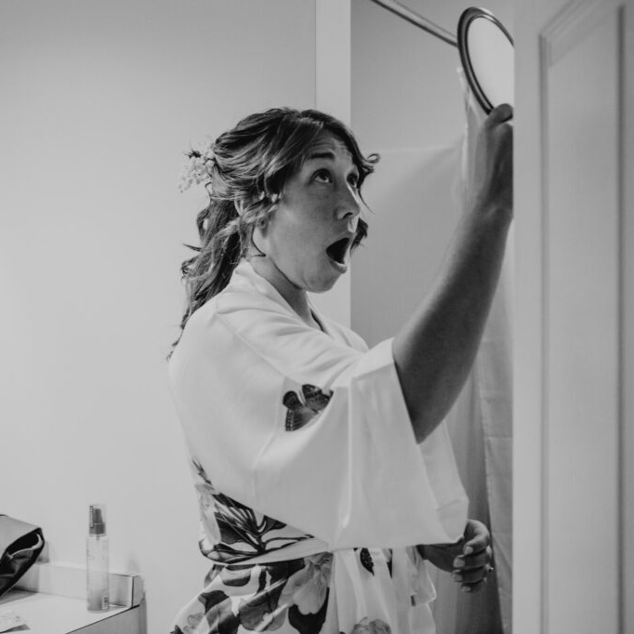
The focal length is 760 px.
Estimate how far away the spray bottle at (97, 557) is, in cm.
154.7
